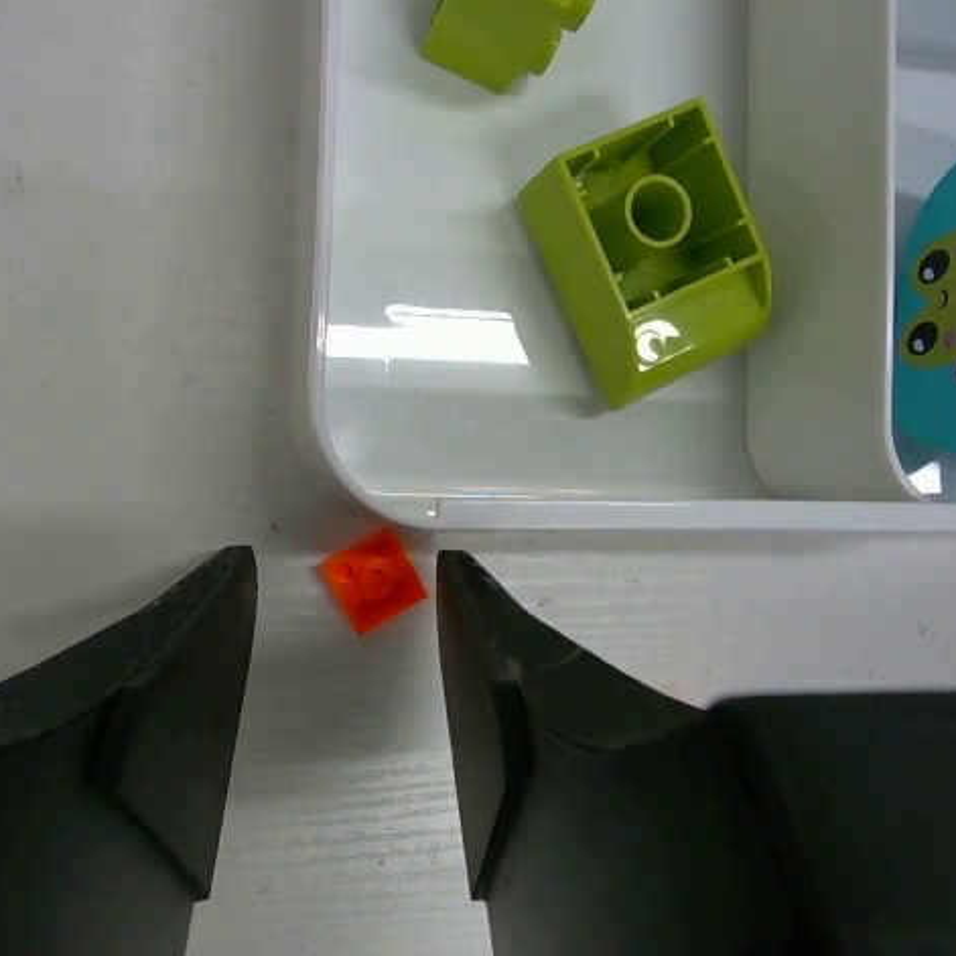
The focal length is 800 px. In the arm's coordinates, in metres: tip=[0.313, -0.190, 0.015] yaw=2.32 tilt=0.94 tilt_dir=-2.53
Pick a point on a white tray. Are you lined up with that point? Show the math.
White tray: at (455, 413)
Going straight down, the gripper lands at: (350, 564)
Gap right in the image ≈ 0.021 m
Gap up in the image ≈ 0.030 m
Image right, in the arm's axes = (cos(yaw), sin(yaw)) = (cos(2.32), sin(2.32)) = (-0.681, 0.732)
Image up, in the arm's axes = (-sin(yaw), cos(yaw)) = (-0.732, -0.681)
Move = gap right · image right + gap up · image up = 0.021 · (-0.681, 0.732) + 0.030 · (-0.732, -0.681) = (-0.036, -0.005) m
New position = tip + move = (0.313, -0.190) + (-0.036, -0.005) = (0.277, -0.195) m
Length of the move = √((-0.036)² + (-0.005)²) = 0.036 m
Lined up (within 0.02 m)? 0.036 ≥ 0.02, so no
